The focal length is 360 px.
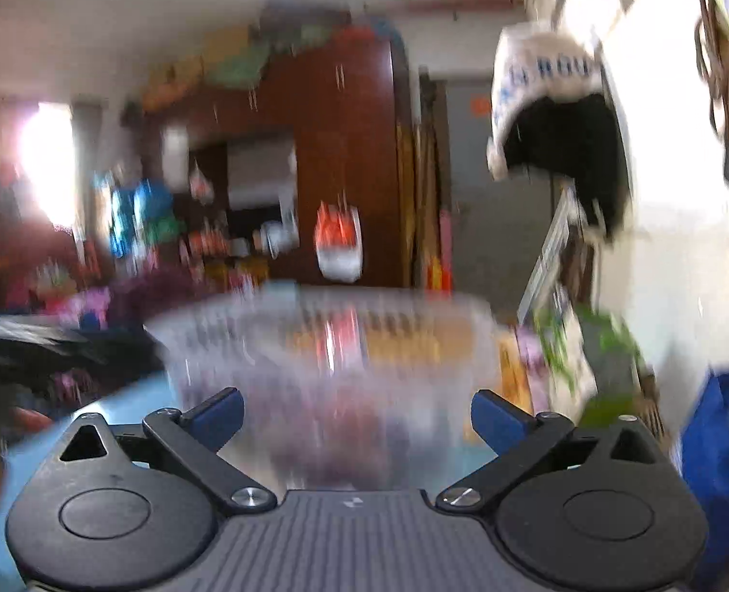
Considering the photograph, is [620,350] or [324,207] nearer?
[620,350]

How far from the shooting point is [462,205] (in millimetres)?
2545

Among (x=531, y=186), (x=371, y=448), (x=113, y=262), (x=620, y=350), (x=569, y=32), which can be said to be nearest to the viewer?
(x=371, y=448)

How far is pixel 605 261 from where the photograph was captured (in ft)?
3.924

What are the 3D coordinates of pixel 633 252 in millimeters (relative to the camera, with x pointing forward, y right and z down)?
(912, 867, -148)

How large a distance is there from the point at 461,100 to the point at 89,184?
11.856 feet

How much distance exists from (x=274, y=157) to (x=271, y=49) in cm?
102.9

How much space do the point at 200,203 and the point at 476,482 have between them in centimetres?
349.2

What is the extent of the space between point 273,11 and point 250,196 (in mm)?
1804

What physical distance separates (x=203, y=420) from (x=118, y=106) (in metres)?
4.507

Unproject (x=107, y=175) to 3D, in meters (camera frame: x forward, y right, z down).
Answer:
(2.906, -2.690, -1.291)

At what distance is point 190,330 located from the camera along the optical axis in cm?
32.7

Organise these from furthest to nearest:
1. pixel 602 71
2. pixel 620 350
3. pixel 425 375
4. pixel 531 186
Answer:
pixel 531 186, pixel 602 71, pixel 620 350, pixel 425 375

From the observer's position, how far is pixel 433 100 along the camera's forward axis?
2.600 meters

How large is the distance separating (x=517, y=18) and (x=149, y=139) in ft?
12.165

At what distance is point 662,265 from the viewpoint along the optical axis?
0.706 meters

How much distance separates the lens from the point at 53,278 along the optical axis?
6.904 ft

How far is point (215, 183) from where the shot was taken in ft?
10.437

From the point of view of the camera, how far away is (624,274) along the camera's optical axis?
99.2 centimetres

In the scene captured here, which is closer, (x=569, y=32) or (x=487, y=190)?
(x=569, y=32)

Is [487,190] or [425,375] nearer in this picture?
[425,375]

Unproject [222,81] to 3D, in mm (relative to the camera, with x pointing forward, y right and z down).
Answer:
(2565, -1239, -1897)

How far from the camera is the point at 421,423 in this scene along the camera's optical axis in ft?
0.681
